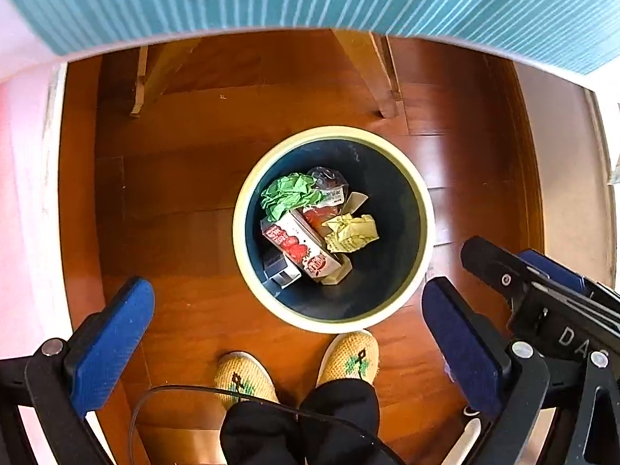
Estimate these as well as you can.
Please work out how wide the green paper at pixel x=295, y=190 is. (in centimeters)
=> My estimate is 4.5 cm.
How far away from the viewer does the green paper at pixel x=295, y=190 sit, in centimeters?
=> It's 43.0 cm away.
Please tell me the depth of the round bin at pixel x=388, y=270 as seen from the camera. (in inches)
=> Maybe 16.6 in.
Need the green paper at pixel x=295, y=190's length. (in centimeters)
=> It comes to about 8.2 cm.
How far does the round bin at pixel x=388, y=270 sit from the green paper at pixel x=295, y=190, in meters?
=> Roughly 0.171 m.
